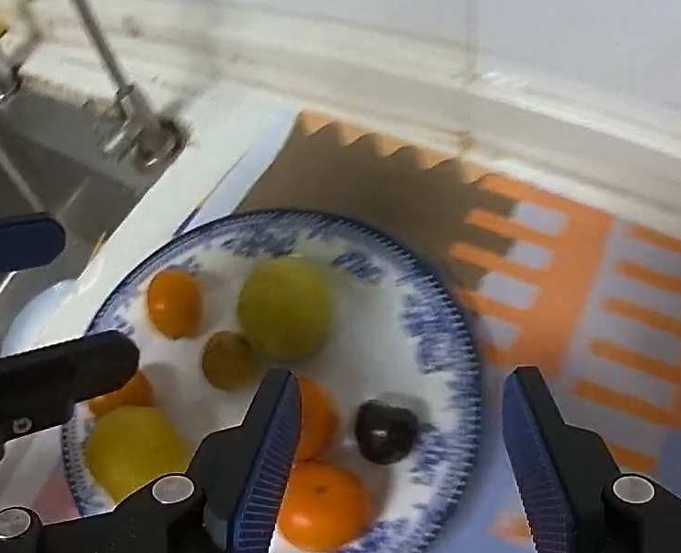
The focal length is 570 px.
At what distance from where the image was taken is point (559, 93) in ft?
0.948

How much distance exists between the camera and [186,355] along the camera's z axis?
0.955 feet

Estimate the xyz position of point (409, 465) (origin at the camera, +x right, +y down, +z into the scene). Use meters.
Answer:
(0.029, 0.083, 0.239)

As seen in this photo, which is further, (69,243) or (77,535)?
(69,243)

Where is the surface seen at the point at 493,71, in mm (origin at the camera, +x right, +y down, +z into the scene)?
(87, -118, 304)

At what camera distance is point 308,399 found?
239 mm

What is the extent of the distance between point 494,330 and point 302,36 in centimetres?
22.9

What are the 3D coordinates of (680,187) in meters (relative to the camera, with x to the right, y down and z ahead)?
(0.191, -0.048, 0.275)

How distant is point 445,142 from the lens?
0.339 m

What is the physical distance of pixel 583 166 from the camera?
304 millimetres

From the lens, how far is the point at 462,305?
0.285 m

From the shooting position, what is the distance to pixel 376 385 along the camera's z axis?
26.5 centimetres

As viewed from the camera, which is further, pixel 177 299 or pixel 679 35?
pixel 177 299

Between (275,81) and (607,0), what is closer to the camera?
(607,0)

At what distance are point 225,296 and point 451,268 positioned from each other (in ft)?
0.401

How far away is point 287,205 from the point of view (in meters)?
0.337

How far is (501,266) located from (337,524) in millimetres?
158

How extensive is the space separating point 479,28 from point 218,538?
288 mm

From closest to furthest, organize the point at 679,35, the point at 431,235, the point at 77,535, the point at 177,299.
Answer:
1. the point at 77,535
2. the point at 679,35
3. the point at 177,299
4. the point at 431,235

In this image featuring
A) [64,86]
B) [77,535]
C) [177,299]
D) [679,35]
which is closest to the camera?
[77,535]

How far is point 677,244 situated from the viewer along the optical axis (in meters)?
0.272

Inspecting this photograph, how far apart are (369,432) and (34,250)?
0.500ft

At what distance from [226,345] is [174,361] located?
0.131ft
